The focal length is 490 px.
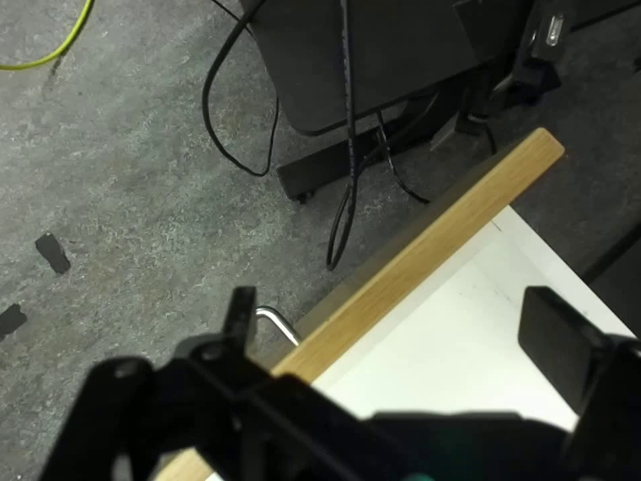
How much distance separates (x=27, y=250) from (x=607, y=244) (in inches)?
50.55

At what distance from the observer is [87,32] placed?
112.6 cm

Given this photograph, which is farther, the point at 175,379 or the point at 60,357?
the point at 60,357

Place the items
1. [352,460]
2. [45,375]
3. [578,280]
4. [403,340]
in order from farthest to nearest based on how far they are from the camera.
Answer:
[45,375], [403,340], [578,280], [352,460]

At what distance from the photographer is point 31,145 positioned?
110.8cm

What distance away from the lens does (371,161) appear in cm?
105.4

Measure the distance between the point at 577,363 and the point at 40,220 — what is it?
1.200m

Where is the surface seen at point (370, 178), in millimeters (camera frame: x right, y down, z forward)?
(107, -136, 1076)

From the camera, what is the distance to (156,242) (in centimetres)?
108.4

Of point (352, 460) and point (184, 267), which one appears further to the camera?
point (184, 267)

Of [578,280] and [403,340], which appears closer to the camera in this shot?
[578,280]

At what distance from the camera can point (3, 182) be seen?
110.3cm

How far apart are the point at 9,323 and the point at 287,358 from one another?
3.551 feet

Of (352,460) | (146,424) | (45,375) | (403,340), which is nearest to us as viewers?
(352,460)

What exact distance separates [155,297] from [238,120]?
1.431 feet

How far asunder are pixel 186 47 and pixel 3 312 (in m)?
0.740

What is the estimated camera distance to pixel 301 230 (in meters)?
1.076

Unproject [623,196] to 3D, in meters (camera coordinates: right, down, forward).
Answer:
(0.644, -0.093, 1.083)

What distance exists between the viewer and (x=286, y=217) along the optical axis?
1.078m

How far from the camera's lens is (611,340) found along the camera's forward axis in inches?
5.14

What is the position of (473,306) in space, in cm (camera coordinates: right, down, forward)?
(11.1, 4.9, 36.7)

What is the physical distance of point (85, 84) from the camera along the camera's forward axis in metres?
1.117
